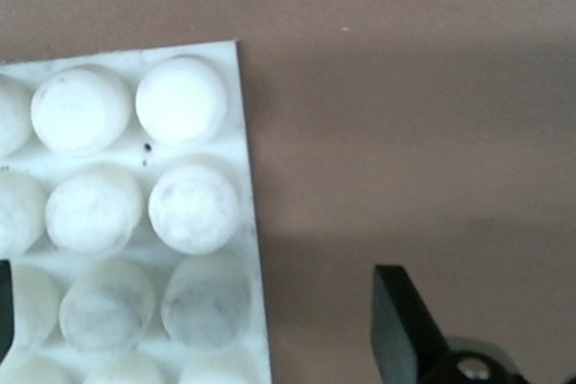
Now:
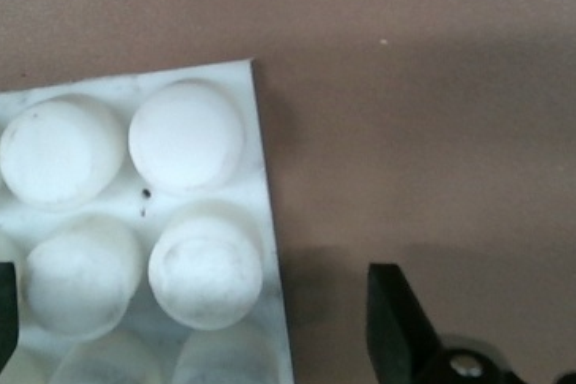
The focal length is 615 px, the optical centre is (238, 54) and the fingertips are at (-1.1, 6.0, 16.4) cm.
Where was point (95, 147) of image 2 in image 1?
[108, 107]
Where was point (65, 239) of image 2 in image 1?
[83, 179]
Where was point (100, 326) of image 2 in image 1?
[109, 248]
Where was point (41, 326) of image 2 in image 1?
[61, 248]
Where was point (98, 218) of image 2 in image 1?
[109, 166]
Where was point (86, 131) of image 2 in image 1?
[101, 94]
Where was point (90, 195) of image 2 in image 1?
[104, 144]
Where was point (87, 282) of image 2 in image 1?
[100, 213]
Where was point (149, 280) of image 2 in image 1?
[149, 213]
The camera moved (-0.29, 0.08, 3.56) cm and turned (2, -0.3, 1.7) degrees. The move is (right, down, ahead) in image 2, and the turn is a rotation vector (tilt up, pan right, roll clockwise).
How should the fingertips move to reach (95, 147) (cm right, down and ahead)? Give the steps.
In image 1: (108, 107)
Lens distortion: small
Corrected for the turn = (108, 107) rotated by (-2, 0.3, -1.7) degrees = (113, 132)
Parallax in x = 113 - 95 = 18 px
Pixels from centre = 113 - 238 = -125 px
Depth = (focal length · move right - pixels from centre · move ahead) / parallax = (615 · (-0.29) - (-125) · 3.56) / 18 = (-178.35 - (-445)) / 18 = 266.65 / 18 = 14.8 cm
Right of the camera = (x - centre x) · depth / focal length = (95 - 238) · 14.8 / 615 = -3.4 cm
Down from the camera = (y - centre y) · depth / focal length = (147 - 54) · 14.8 / 615 = 2.2 cm
Offset = (right, down, depth) - fingertips = (-3.4, 2.2, 14.8) - (-1.1, 6.0, 16.4) = (-2.3, -3.8, -1.6) cm
Between the fingers? no
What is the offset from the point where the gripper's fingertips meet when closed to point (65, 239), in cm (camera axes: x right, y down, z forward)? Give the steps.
In image 1: (83, 179)
Lens distortion: small
Corrected for the turn = (83, 179) rotated by (-2, 0.3, -1.7) degrees = (89, 206)
Parallax in y = 206 - 239 = -33 px
Pixels from centre = 206 - 54 = 152 px
Depth = (focal length · move down - pixels from centre · move ahead) / parallax = (615 · 0.08 - 152 · 3.56) / (-33) = (49.2 - 541.12) / (-33) = -491.92 / (-33) = 14.9 cm
Right of the camera = (x - centre x) · depth / focal length = (65 - 238) · 14.9 / 615 = -4.2 cm
Down from the camera = (y - centre y) · depth / focal length = (239 - 54) · 14.9 / 615 = 4.5 cm
Offset = (right, down, depth) - fingertips = (-4.2, 4.5, 14.9) - (-1.1, 6.0, 16.4) = (-3.1, -1.5, -1.5) cm
Between the fingers? maybe
